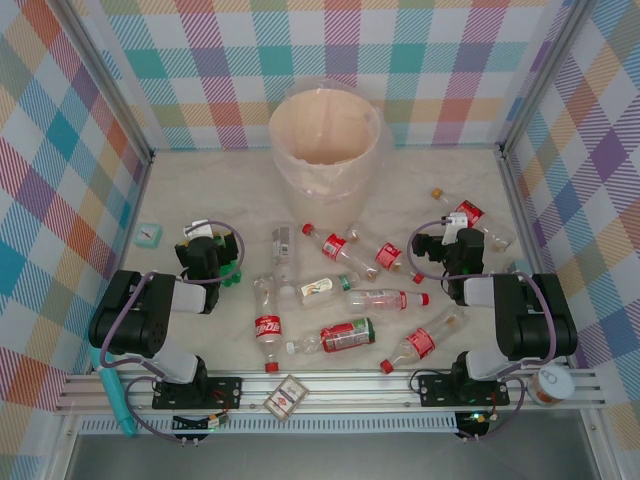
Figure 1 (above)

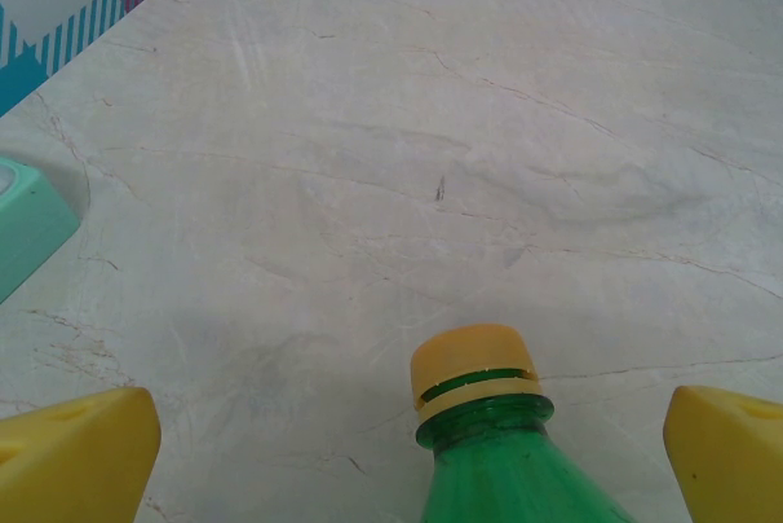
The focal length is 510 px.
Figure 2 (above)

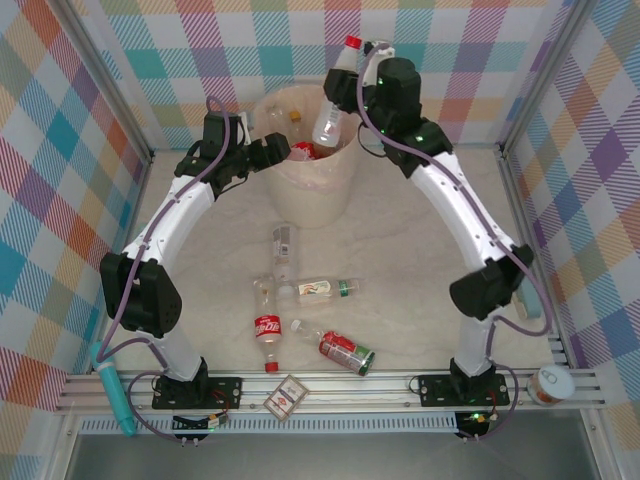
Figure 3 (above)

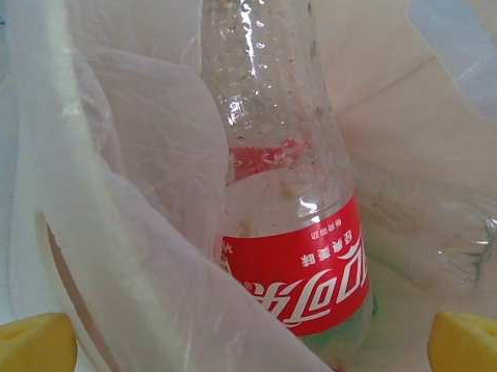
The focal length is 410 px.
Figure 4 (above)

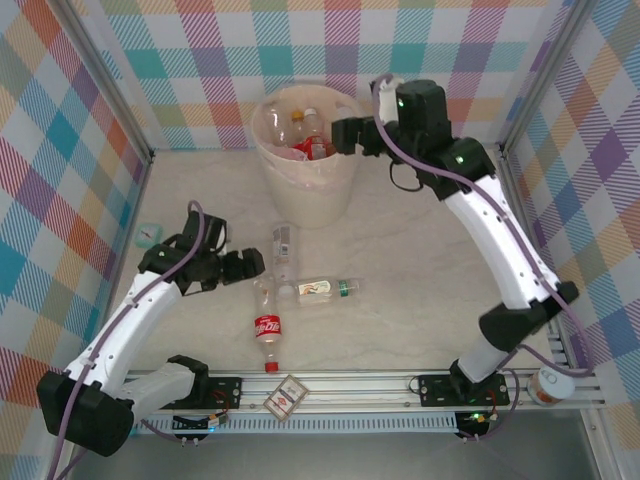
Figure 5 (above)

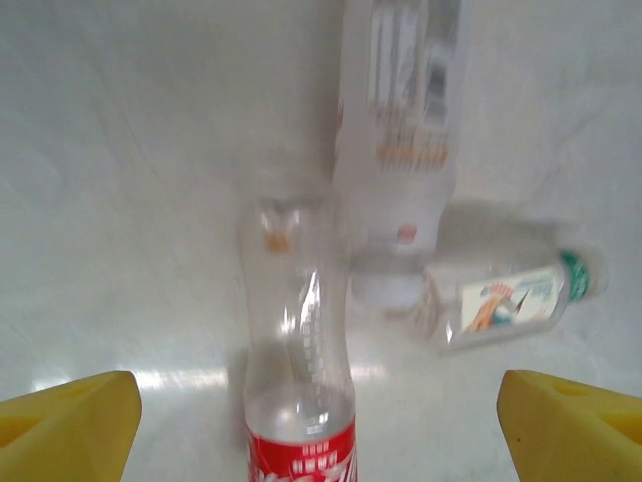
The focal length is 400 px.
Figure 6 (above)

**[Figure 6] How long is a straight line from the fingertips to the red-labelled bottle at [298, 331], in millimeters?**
121

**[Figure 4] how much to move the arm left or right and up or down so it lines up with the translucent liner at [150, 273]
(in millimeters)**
left 19, up 24

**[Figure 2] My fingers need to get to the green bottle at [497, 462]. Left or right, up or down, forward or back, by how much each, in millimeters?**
right 17, down 11, back 1

